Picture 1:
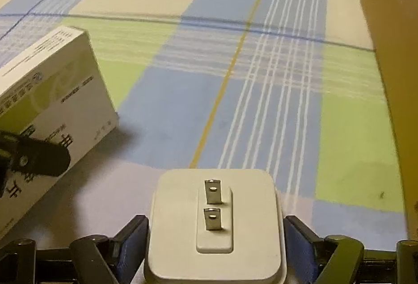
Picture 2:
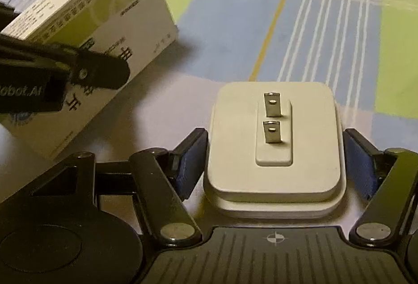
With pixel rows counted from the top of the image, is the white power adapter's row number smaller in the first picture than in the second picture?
No
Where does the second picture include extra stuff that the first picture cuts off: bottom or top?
Bottom
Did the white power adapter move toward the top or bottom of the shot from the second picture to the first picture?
Bottom
